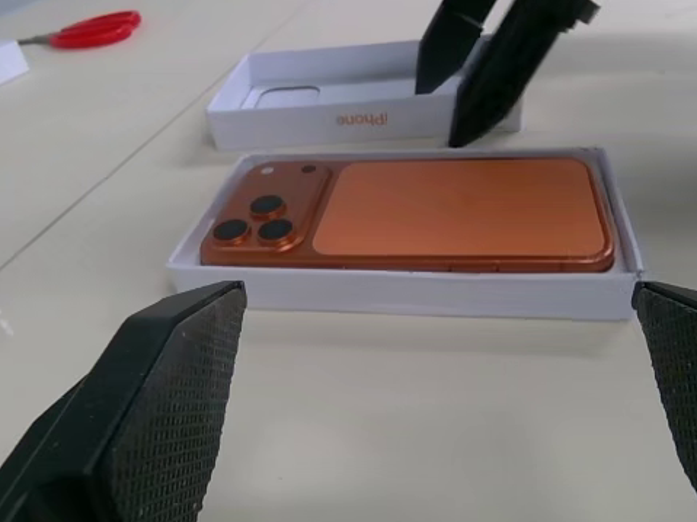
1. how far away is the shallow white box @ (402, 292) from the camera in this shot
About 8.1 inches.
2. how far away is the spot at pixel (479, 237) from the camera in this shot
About 8.1 inches.
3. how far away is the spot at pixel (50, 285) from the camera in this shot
About 10.1 inches.
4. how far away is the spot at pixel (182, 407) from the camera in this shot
About 3.0 inches.
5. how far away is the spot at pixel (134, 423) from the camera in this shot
About 2.5 inches.
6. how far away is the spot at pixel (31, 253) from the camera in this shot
About 11.0 inches.
